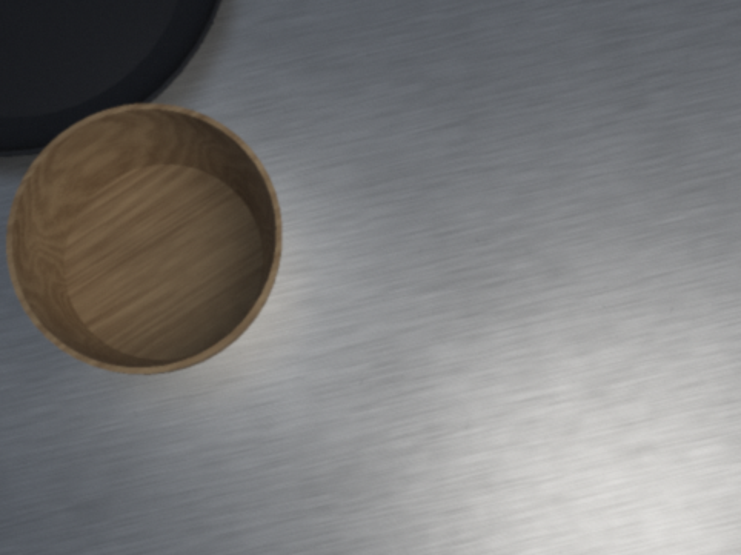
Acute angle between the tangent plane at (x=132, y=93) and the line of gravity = 69 degrees
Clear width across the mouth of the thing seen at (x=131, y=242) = 12.9 cm
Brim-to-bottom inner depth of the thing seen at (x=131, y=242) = 5.2 cm
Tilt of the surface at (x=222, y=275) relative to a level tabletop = 0 degrees
